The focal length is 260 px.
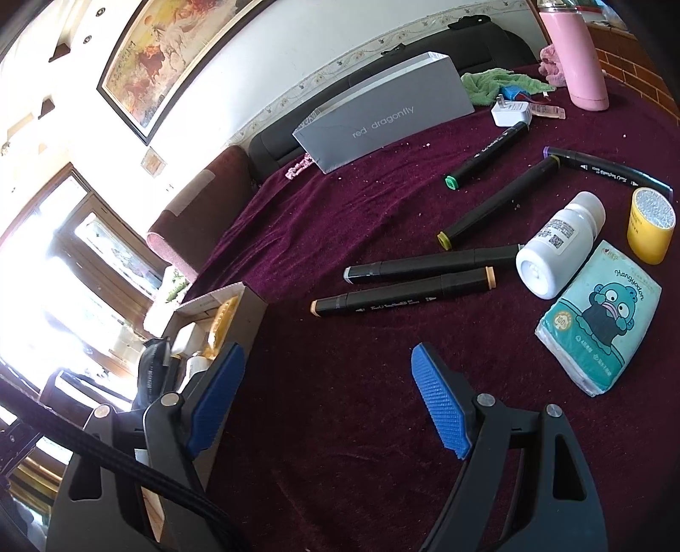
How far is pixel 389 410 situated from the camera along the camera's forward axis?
0.137 meters

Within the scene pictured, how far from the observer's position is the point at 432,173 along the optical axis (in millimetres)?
258

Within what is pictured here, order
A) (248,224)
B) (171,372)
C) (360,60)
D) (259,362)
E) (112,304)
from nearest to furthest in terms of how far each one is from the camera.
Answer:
(259,362)
(171,372)
(248,224)
(360,60)
(112,304)

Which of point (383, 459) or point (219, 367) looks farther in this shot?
point (383, 459)

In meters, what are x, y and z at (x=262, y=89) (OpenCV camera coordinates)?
(-0.425, -1.256, 1.363)

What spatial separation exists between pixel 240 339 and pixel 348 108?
34.9cm

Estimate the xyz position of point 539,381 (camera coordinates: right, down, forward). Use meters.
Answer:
(0.108, 0.052, 0.092)

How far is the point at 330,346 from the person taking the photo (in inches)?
7.73

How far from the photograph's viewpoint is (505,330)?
0.399ft

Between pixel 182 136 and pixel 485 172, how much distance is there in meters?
2.281

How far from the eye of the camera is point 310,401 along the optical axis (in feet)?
0.568

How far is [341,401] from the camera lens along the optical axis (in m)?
0.159

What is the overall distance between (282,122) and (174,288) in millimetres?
1595

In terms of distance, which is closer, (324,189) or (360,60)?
(324,189)

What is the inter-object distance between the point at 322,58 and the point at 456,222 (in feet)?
5.280

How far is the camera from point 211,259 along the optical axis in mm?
510

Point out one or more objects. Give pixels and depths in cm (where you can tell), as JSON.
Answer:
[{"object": "tall pink flask", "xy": [578, 55]}, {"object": "white plastic pill bottle", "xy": [556, 246]}, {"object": "white plug adapter", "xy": [511, 112], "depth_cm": 20.3}, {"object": "crumpled green cloth", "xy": [489, 82], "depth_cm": 28.0}, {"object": "short yellow cylinder tub", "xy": [650, 230]}, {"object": "long grey cardboard box", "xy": [383, 122], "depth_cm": 34.1}]

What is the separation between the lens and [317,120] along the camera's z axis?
1.181ft
